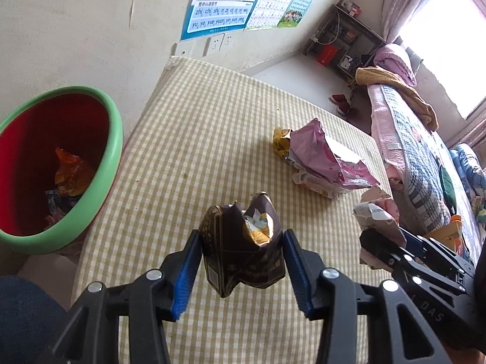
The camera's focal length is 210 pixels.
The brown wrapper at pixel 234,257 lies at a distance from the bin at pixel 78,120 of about 14 in.
